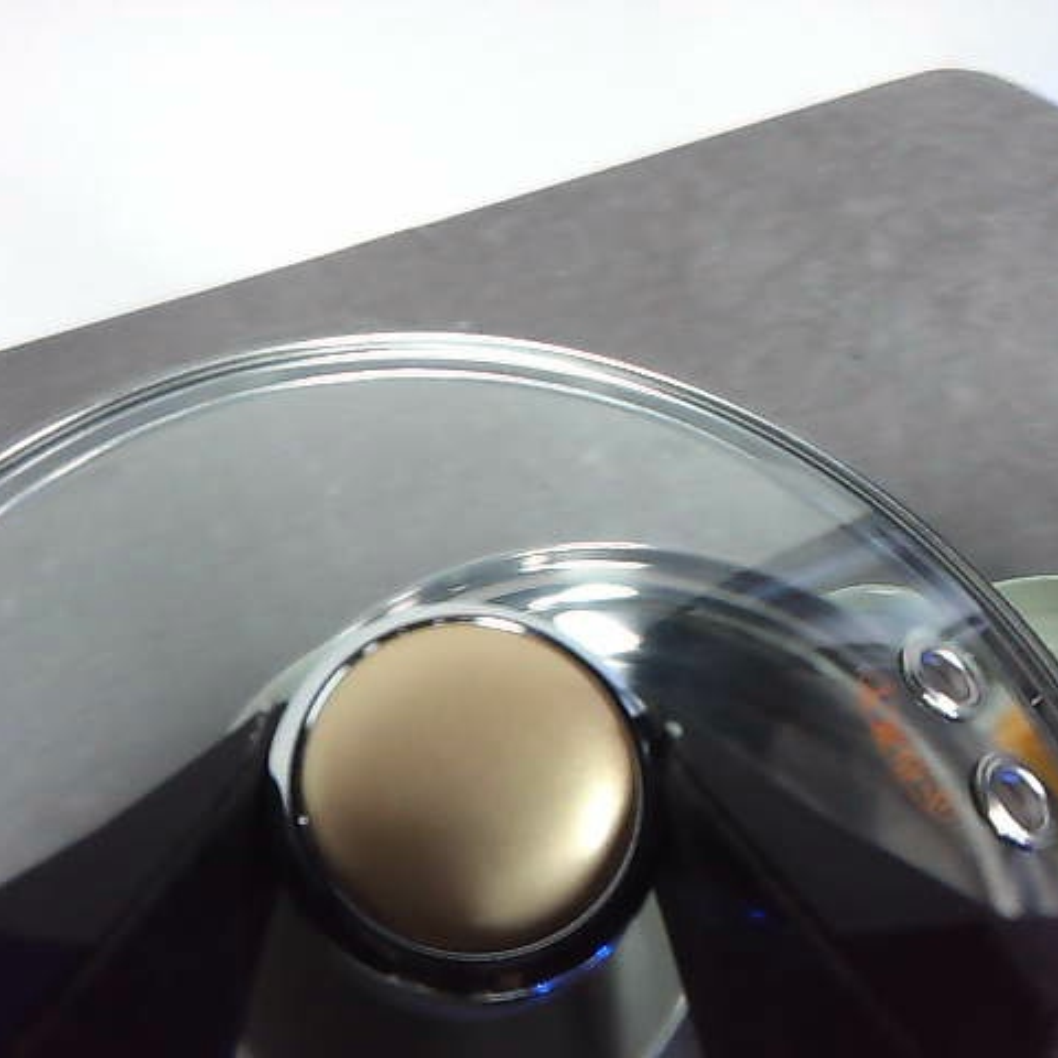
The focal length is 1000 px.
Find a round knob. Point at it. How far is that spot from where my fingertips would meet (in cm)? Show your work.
Where the fingertips would meet: at (463, 732), depth ~ 13.3 cm
Round knob: at (470, 761), depth ~ 10.5 cm
Forward = object depth - fingertip depth = 10.5 - 13.3 = -2.8 cm
Right of the fingertips ~ 0.1 cm
Down from the fingertips ~ -0.2 cm
Straight-line distance = sqrt(forward**2 + right**2 + down**2) = sqrt((-2.8)**2 + 0.1**2 + (-0.2)**2) = 2.8 cm
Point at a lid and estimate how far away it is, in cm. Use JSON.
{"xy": [287, 538], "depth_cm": 17.5}
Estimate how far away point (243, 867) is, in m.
0.106
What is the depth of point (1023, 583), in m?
0.488
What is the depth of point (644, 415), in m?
0.188
